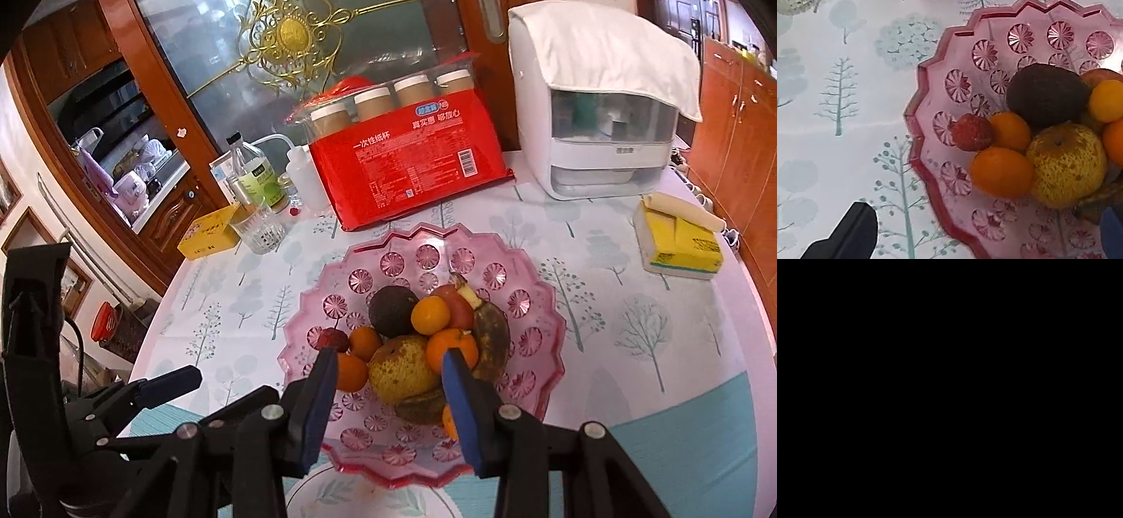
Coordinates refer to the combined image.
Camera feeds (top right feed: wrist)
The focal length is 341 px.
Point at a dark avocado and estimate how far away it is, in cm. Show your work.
Pixel: (1046, 94)
Edge pixels: (1006, 90), (1086, 108)
Size in pixels = sqrt((1086 - 1006)^2 + (108 - 90)^2) = 82 px
True size: about 6.9 cm
Depth = focal length * true size / size in pixels = 341 * 6.9 / 82 = 28.7 cm
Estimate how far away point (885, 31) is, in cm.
37.3
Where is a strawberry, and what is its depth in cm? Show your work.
Pixel: (971, 132)
Edge pixels: (952, 137), (992, 127)
Size in pixels = sqrt((992 - 952)^2 + (137 - 127)^2) = 41 px
True size: about 3.2 cm
Depth = focal length * true size / size in pixels = 341 * 3.2 / 41 = 26.6 cm
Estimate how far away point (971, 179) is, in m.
0.247
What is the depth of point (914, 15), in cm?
38.9
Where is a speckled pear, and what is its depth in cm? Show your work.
Pixel: (1065, 163)
Edge pixels: (1062, 124), (1073, 204)
Size in pixels = sqrt((1073 - 1062)^2 + (204 - 124)^2) = 81 px
True size: about 6.4 cm
Depth = focal length * true size / size in pixels = 341 * 6.4 / 81 = 26.9 cm
